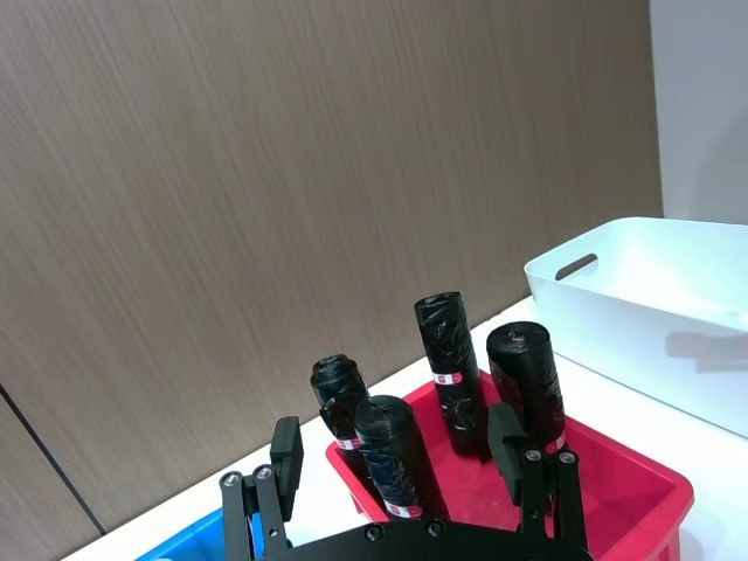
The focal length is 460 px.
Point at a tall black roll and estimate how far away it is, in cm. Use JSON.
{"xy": [440, 312], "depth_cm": 42.5}
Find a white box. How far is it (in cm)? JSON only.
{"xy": [652, 314], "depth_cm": 41.0}
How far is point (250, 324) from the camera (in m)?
0.553
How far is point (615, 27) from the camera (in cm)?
73.3
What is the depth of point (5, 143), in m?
0.419
